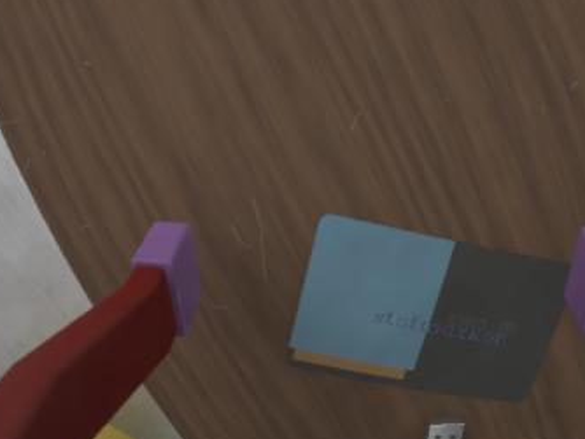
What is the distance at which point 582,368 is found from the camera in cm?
17.4

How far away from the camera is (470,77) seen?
149 millimetres

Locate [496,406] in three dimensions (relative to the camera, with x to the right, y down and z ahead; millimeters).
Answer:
(71, 68, 180)

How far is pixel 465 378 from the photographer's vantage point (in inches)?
6.94

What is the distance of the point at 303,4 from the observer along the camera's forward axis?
0.15 m

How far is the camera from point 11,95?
160 mm

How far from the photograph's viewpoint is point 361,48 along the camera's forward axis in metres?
0.15

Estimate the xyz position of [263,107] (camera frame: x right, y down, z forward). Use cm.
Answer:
(-0.8, -3.2, 15.6)

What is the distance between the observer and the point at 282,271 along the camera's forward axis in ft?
0.56

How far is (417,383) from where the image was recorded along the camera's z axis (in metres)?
0.18
